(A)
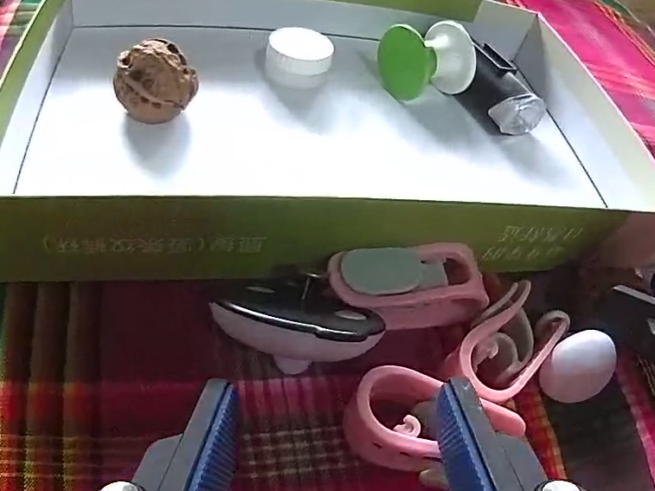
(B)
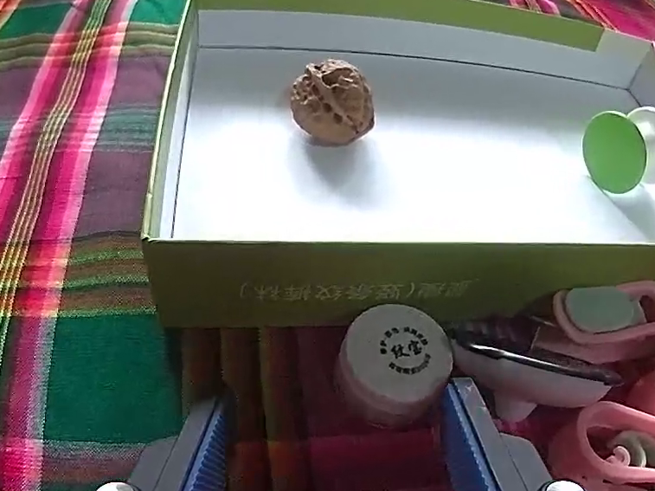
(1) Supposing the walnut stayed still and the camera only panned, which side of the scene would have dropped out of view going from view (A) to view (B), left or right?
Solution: Right
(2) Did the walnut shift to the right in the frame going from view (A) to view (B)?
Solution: Yes
